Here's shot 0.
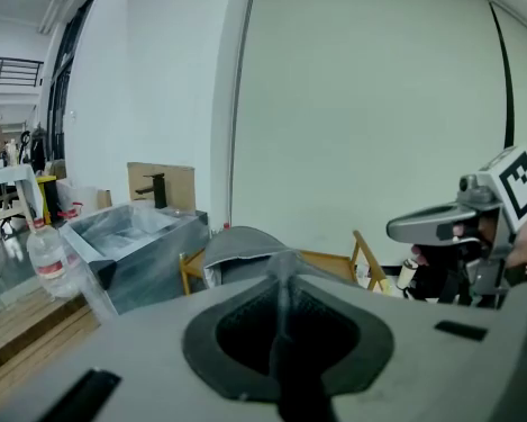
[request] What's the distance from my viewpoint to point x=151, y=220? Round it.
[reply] 78 cm.
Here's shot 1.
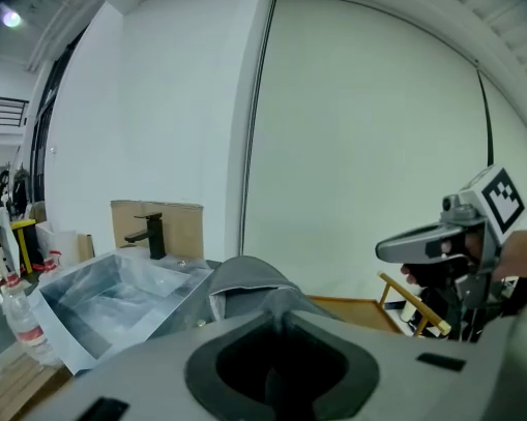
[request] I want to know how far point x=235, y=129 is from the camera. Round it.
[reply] 56 cm.
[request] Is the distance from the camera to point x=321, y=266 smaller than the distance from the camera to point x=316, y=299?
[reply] Nope.
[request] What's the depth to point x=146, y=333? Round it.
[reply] 21 cm.
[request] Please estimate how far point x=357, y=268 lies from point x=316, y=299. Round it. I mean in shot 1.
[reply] 31 cm.
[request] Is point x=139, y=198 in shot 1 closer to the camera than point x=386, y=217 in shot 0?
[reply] Yep.
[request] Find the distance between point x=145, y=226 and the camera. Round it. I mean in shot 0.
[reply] 81 cm.
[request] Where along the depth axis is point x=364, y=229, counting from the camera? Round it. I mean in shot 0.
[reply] 81 cm.
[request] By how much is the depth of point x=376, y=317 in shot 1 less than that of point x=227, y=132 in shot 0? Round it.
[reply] 38 cm.
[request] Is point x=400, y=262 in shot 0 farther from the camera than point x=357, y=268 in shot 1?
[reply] Yep.
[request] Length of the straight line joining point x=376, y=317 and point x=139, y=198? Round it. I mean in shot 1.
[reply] 114 cm.
